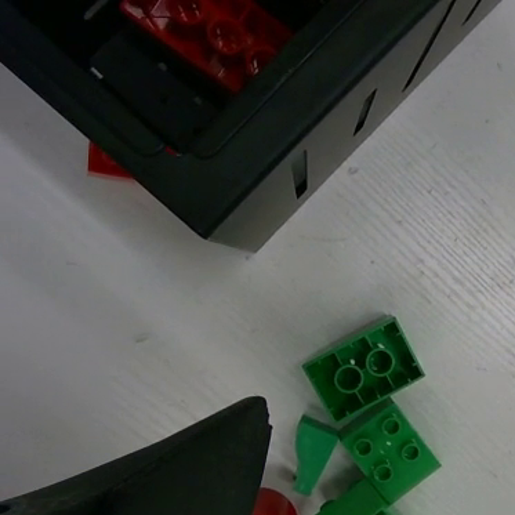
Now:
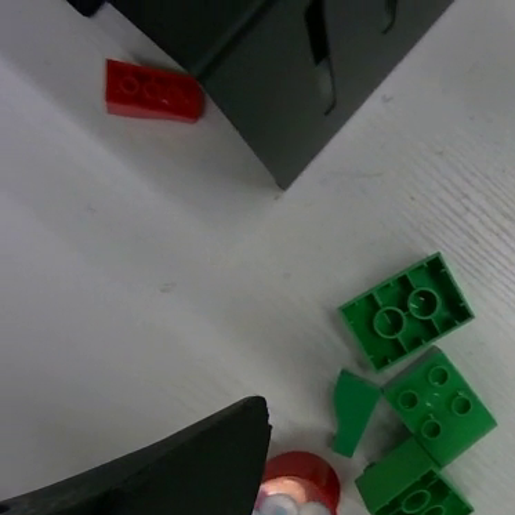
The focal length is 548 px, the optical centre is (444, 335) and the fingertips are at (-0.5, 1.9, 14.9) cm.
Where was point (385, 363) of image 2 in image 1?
[343, 415]
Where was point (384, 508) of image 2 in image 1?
out of view
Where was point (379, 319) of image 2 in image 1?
[339, 375]
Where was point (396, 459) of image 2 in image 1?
[351, 499]
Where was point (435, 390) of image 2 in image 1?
[387, 439]
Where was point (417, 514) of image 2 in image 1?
out of view
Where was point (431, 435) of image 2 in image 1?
[382, 478]
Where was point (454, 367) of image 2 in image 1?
[405, 418]
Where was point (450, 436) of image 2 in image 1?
[399, 479]
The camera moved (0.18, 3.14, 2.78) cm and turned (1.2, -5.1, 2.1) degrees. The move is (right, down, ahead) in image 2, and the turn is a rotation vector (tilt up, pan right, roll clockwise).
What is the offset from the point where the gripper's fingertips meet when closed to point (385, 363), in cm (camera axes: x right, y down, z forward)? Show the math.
Same point in image 1: (343, 415)
Lens distortion: small
Corrected for the turn = (343, 415) rotated by (-1.2, 5.1, -2.1) degrees = (396, 428)
Shift in y = 428 - 363 = 65 px
Pixels from centre = 428 - 335 = 93 px
Depth = (focal length * move down - pixels from centre * move ahead) / shift = (548 * 3.14 - 93 * 2.78) / 65 = (1720.72 - 258.54) / 65 = 1462.18 / 65 = 22.5 cm
Right of the camera = (x - centre x) * depth / focal length = (385 - 444) * 22.5 / 548 = -2.4 cm
Down from the camera = (y - centre y) * depth / focal length = (363 - 335) * 22.5 / 548 = 1.1 cm
From the fingertips = (right, down, depth) - fingertips = (-2.4, 1.1, 22.5) - (-0.5, 1.9, 14.9) = (-1.9, -0.8, 7.6) cm
Between the fingers? no
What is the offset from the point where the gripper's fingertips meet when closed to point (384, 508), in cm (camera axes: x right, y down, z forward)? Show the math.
Same point in image 1: out of view, so can't triangulate
Depth by eye ~ 22.7 cm
Right of the camera = (x - centre x) * depth / focal length = (384 - 444) * 22.7 / 548 = -2.5 cm
Down from the camera = (y - centre y) * depth / focal length = (508 - 335) * 22.7 / 548 = 7.2 cm
From the fingertips = (right, down, depth) - fingertips = (-2.5, 7.2, 22.7) - (-0.5, 1.9, 14.9) = (-2.0, 5.3, 7.8) cm
Between the fingers? no
